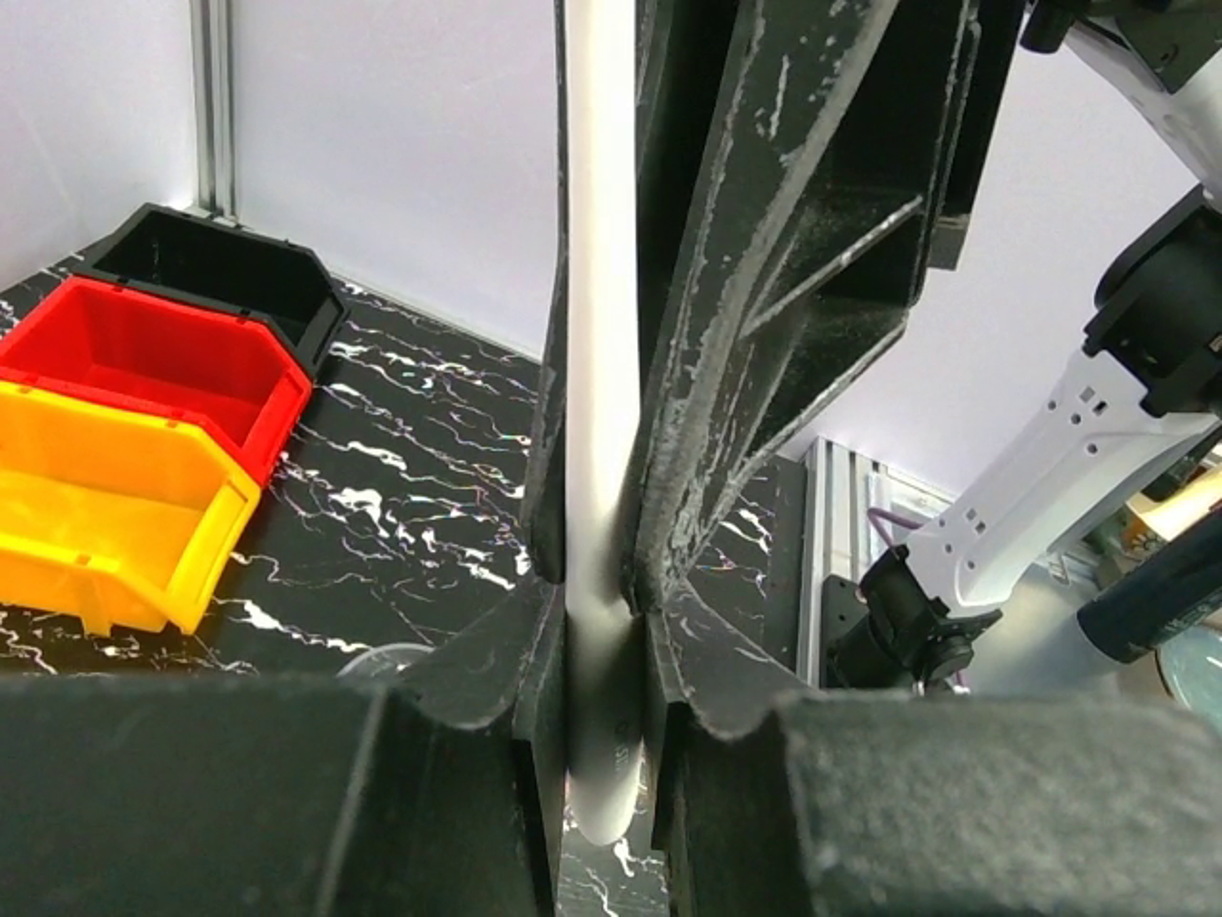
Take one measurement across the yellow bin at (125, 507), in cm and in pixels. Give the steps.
Physical span ≈ 13.7 cm
Edges: (86, 628), (136, 413)
Apparent span = sqrt((136 - 86)^2 + (628 - 413)^2) = 221 px
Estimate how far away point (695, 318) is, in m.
0.092
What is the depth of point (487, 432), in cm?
69.2
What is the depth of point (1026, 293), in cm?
71.4
